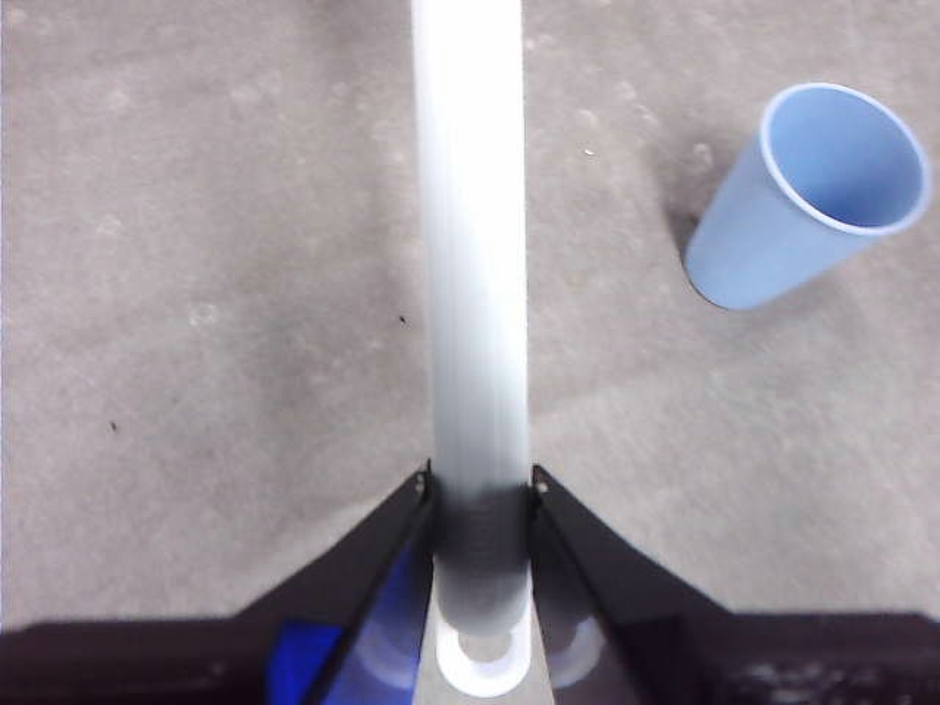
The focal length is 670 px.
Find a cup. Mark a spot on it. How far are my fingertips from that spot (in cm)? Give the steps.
Where the fingertips would meet: pixel (480, 488), depth ~ 13.3 cm
Cup: pixel (830, 179), depth ~ 34.6 cm
Forward = object depth - fingertip depth = 34.6 - 13.3 = 21.3 cm
Right of the fingertips ~ 18.1 cm
Down from the fingertips ~ -11.7 cm
Distance = sqrt(forward**2 + right**2 + down**2) = sqrt(21.3**2 + 18.1**2 + (-11.7)**2) = 30.3 cm
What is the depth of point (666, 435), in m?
0.358
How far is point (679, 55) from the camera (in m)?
0.466
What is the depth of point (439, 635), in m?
0.124
